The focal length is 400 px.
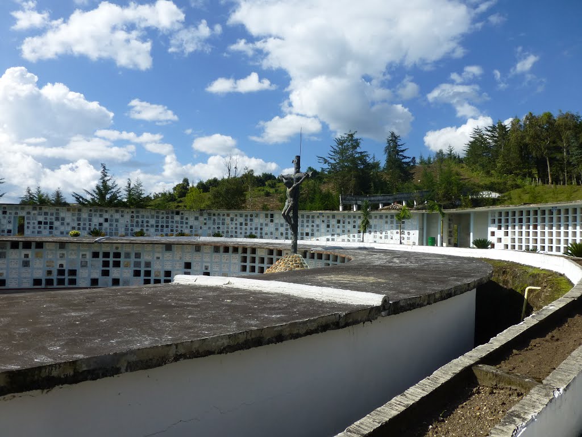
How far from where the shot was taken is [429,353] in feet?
15.2

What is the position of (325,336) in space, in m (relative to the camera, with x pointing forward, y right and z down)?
(3.30, 0.29, 0.96)

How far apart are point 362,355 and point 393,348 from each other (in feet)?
1.81

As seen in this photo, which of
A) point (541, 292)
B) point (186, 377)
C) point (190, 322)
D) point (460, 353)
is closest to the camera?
point (186, 377)

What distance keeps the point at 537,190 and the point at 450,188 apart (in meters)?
6.49

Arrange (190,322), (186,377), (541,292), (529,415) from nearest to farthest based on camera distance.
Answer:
(529,415) → (186,377) → (190,322) → (541,292)

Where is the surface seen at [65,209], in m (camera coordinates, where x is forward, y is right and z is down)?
(21.92, -12.33, -0.51)

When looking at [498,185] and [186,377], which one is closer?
[186,377]

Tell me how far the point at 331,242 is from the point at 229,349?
1402 centimetres

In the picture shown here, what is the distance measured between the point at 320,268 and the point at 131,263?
9109 millimetres

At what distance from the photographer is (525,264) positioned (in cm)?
948

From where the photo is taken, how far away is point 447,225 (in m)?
21.2

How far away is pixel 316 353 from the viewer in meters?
3.23

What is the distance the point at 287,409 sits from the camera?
2963 mm

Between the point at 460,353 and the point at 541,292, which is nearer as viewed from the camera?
the point at 460,353

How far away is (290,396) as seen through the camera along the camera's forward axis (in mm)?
2994

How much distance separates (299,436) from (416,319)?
197 centimetres

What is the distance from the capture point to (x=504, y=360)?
3086 millimetres

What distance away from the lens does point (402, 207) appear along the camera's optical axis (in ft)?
69.7

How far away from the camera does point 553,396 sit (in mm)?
2227

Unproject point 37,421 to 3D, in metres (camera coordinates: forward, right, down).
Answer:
(2.06, -1.30, 1.04)

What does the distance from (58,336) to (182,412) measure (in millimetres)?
938

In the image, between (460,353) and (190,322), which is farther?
(460,353)
